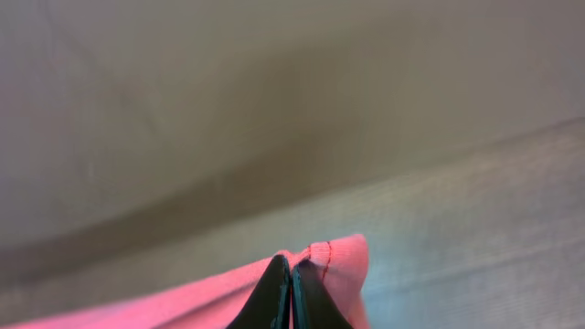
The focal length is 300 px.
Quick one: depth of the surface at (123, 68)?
8.7 in
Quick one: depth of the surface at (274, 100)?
11.3 in
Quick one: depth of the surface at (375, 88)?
12.0 in
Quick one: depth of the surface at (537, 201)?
16.7 in
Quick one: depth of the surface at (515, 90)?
14.5 in
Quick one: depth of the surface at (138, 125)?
10.8 in
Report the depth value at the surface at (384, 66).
11.1 in
